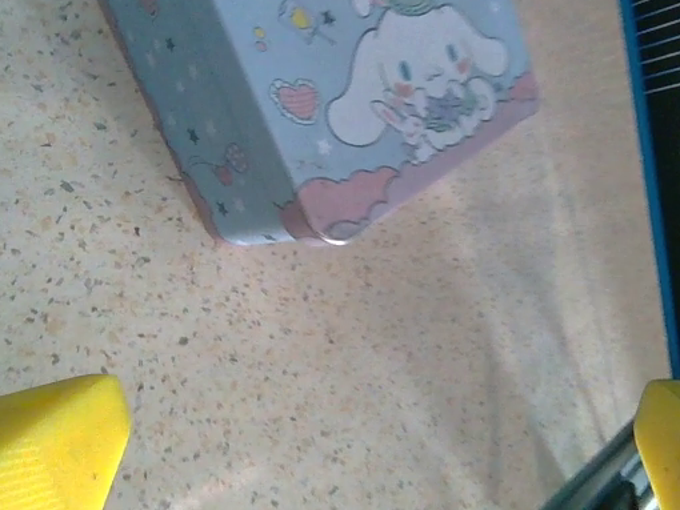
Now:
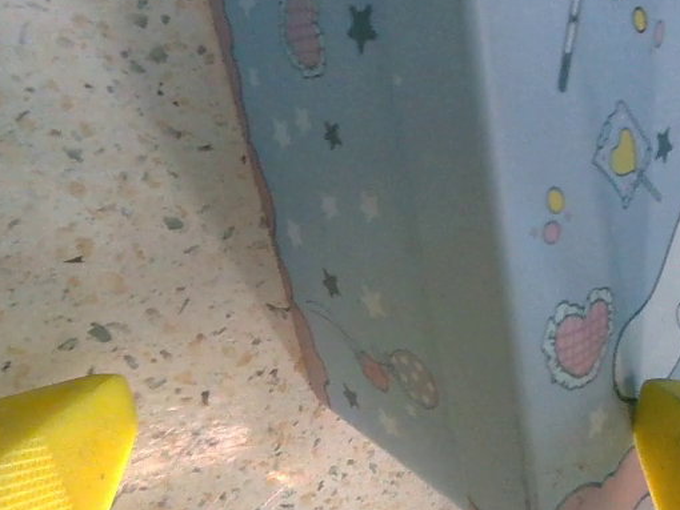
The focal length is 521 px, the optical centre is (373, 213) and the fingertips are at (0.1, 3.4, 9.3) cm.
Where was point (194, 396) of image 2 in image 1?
[129, 229]
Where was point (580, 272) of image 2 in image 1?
[285, 67]
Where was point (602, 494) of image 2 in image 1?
[340, 188]
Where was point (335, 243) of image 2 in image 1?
[188, 107]
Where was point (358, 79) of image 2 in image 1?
[172, 8]
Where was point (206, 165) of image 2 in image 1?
[114, 94]
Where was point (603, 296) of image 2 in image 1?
[307, 83]
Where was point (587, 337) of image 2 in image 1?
[301, 100]
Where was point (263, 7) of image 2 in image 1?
out of view
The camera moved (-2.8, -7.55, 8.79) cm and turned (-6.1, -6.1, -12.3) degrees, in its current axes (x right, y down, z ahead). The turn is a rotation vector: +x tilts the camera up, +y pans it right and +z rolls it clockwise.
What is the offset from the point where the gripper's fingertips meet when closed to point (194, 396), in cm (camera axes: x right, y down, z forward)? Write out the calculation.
Same point in image 1: (129, 229)
Lens distortion: small
Without the rotation = (129, 229) rotated by (6.1, 6.1, 12.3) degrees = (200, 130)
Parallax in y = 130 - 396 = -266 px
Pixels from centre = 130 - 213 = -83 px
Depth = (focal length · move down - pixels from centre · move ahead) / parallax = (521 · (-7.55) - (-83) · 8.79) / (-266) = (-3933.55 - (-729.57)) / (-266) = -3203.98 / (-266) = 12.0 cm
Right of the camera = (x - centre x) · depth / focal length = (194 - 373) · 12.0 / 521 = -4.1 cm
Down from the camera = (y - centre y) · depth / focal length = (396 - 213) · 12.0 / 521 = 4.2 cm
Offset = (right, down, depth) - fingertips = (-4.1, 4.2, 12.0) - (0.1, 3.4, 9.3) = (-4.2, 0.8, 2.7) cm
Would the fingertips close on that exact spot? no
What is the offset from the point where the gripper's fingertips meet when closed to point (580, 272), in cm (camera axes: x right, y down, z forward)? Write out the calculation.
Same point in image 1: (285, 67)
Lens distortion: small
Without the rotation = (285, 67) rotated by (6.1, 6.1, 12.3) degrees = (379, -3)
Parallax in y = -3 - 272 = -275 px
Pixels from centre = -3 - 213 = -216 px
Depth = (focal length · move down - pixels from centre · move ahead) / parallax = (521 · (-7.55) - (-216) · 8.79) / (-275) = (-3933.55 - (-1898.64)) / (-275) = -2034.91 / (-275) = 7.4 cm
Right of the camera = (x - centre x) · depth / focal length = (580 - 373) · 7.4 / 521 = 2.9 cm
Down from the camera = (y - centre y) · depth / focal length = (272 - 213) · 7.4 / 521 = 0.8 cm
Offset = (right, down, depth) - fingertips = (2.9, 0.8, 7.4) - (0.1, 3.4, 9.3) = (2.8, -2.6, -1.9) cm
Would the fingertips close on that exact spot? no
